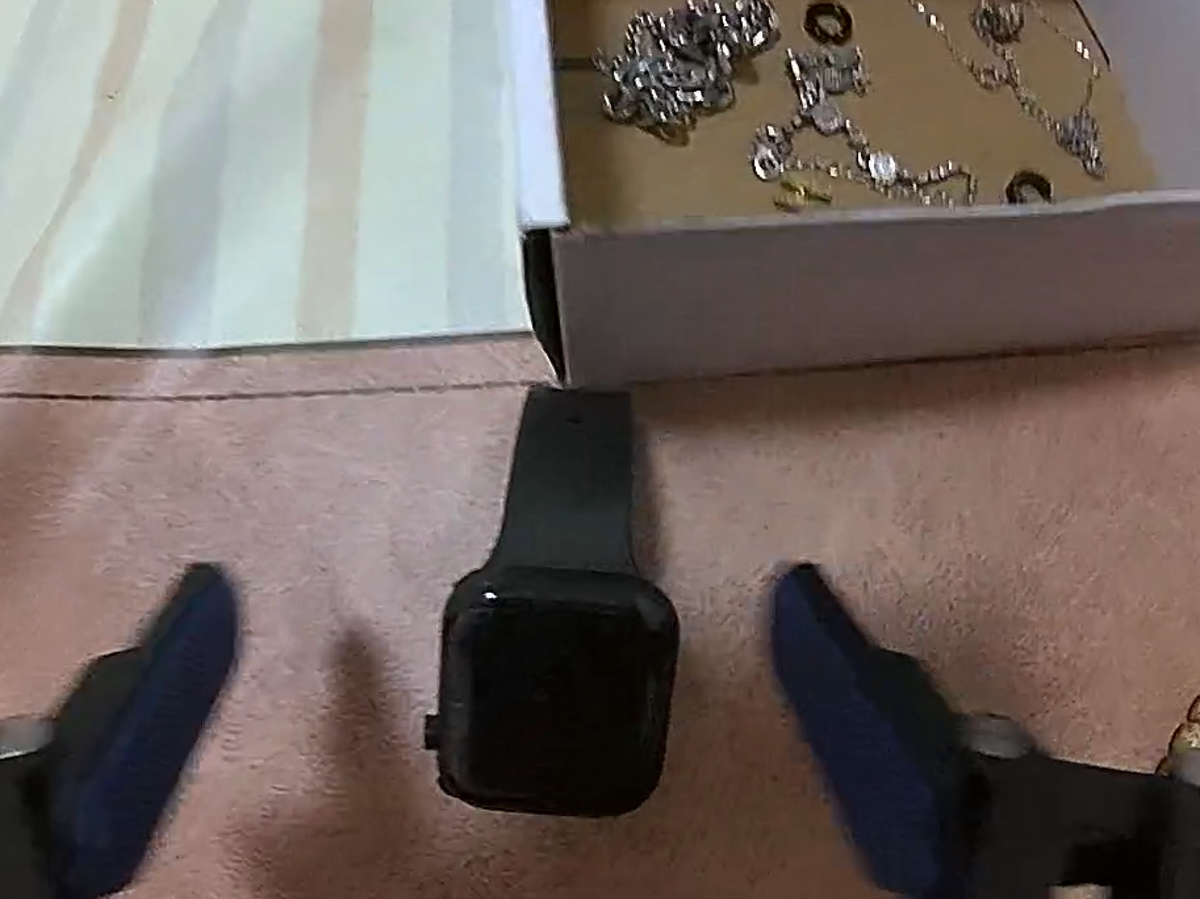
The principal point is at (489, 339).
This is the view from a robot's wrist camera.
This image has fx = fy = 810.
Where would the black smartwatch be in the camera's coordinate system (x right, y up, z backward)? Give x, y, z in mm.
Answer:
(8, -46, -105)
